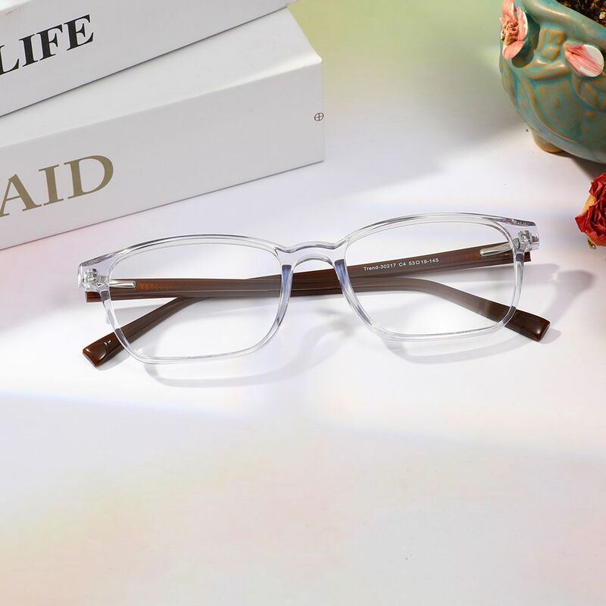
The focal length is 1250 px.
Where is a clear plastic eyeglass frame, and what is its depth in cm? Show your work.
Location: (317, 285)
Opposite edges: (89, 300), (529, 258)
Apparent size = √((529 - 89)² + (300 - 258)²) = 442 px
Actual size ≈ 14.0 cm
Depth = focal length · actual size / apparent size = 1250 · 14.0 / 442 = 39.6 cm
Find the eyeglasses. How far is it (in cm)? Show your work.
Location: (267, 274)
Opposite edges: (89, 301), (529, 259)
Apparent size = √((529 - 89)² + (301 - 259)²) = 442 px
Actual size ≈ 14.0 cm
Depth = focal length · actual size / apparent size = 1250 · 14.0 / 442 = 39.6 cm
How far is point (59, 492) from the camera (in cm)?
35.2
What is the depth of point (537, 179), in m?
0.436
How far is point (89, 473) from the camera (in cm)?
35.6
